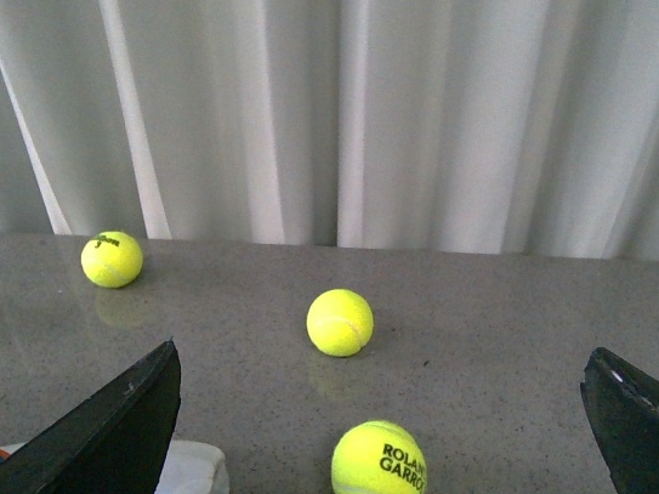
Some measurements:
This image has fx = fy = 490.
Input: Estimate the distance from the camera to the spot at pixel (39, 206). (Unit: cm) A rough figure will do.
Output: 72
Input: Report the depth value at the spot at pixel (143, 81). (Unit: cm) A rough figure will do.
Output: 58
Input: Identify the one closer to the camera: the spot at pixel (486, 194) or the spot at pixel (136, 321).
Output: spot at pixel (136, 321)
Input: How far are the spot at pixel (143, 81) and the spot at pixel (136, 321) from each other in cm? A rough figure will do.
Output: 28
